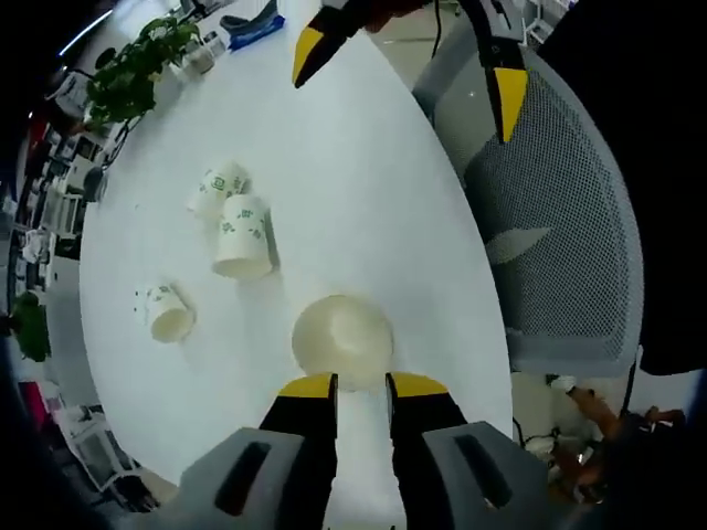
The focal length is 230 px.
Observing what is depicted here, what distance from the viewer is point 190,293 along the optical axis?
288mm

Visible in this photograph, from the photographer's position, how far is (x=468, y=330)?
245mm

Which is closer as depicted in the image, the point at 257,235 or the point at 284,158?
the point at 257,235

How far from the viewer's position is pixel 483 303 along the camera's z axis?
24.7cm

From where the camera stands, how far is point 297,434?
0.202 feet

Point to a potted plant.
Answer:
[133, 66]

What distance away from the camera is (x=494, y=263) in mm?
268

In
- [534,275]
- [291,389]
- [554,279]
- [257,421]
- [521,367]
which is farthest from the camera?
[257,421]

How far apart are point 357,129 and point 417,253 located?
7.48 inches

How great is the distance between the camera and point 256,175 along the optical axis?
0.297m

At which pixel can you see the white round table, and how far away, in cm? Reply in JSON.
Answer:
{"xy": [365, 188], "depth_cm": 27.7}

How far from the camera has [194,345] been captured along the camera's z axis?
27.7cm

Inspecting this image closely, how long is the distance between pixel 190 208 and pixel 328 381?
0.261 metres

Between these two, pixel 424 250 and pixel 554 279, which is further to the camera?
pixel 424 250

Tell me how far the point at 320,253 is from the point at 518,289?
0.241 meters

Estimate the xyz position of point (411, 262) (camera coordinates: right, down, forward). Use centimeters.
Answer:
(5.9, -0.3, 26.1)

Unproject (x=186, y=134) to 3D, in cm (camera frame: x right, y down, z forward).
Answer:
(-37.1, -27.9, 34.0)

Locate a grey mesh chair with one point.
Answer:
[563, 221]

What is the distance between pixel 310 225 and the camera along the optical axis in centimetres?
27.8

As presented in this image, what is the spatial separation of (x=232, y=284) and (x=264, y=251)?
86 millimetres
